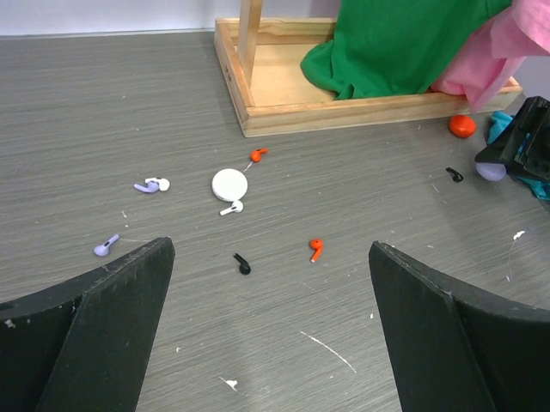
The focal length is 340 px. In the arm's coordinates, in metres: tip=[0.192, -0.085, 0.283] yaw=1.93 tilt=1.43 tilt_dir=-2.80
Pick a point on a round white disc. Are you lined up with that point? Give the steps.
Round white disc: at (229, 184)
Going straight down, the gripper lands at: (228, 346)
Error right in the image ≈ -0.016 m
Error up in the image ≈ 0.207 m
Image right, in the arm's axes = (cos(yaw), sin(yaw)) = (cos(1.93), sin(1.93)) = (-0.352, 0.936)
Image up, in the arm's axes = (-sin(yaw), cos(yaw)) = (-0.936, -0.352)
Move = error right × image right + error up × image up = -0.016 × (-0.352, 0.936) + 0.207 × (-0.936, -0.352) = (-0.188, -0.088) m
Goal = tip + move = (0.192, -0.085) + (-0.188, -0.088) = (0.004, -0.173) m
Distance to move = √((-0.188)² + (-0.088)²) = 0.208 m
Lined up (within 0.02 m)? 0.208 ≥ 0.02, so no
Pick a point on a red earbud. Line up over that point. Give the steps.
Red earbud: at (315, 244)
Going straight down, the gripper lands at: (228, 346)
Error right in the image ≈ 0.105 m
Error up in the image ≈ 0.132 m
Image right, in the arm's axes = (cos(yaw), sin(yaw)) = (cos(1.93), sin(1.93)) = (-0.352, 0.936)
Image up, in the arm's axes = (-sin(yaw), cos(yaw)) = (-0.936, -0.352)
Move = error right × image right + error up × image up = 0.105 × (-0.352, 0.936) + 0.132 × (-0.936, -0.352) = (-0.161, 0.052) m
Goal = tip + move = (0.192, -0.085) + (-0.161, 0.052) = (0.031, -0.033) m
Distance to move = √((-0.161)² + 0.052²) = 0.169 m
Lined up before the move (within 0.02 m)? 0.169 ≥ 0.02, so no
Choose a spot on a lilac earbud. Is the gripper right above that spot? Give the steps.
Lilac earbud: at (101, 251)
Going straight down, the gripper lands at: (228, 346)
Error right in the image ≈ -0.159 m
Error up in the image ≈ 0.098 m
Image right, in the arm's axes = (cos(yaw), sin(yaw)) = (cos(1.93), sin(1.93)) = (-0.352, 0.936)
Image up, in the arm's axes = (-sin(yaw), cos(yaw)) = (-0.936, -0.352)
Move = error right × image right + error up × image up = -0.159 × (-0.352, 0.936) + 0.098 × (-0.936, -0.352) = (-0.036, -0.183) m
Goal = tip + move = (0.192, -0.085) + (-0.036, -0.183) = (0.156, -0.268) m
Distance to move = √((-0.036)² + (-0.183)²) = 0.187 m
Lined up (within 0.02 m)? 0.187 ≥ 0.02, so no
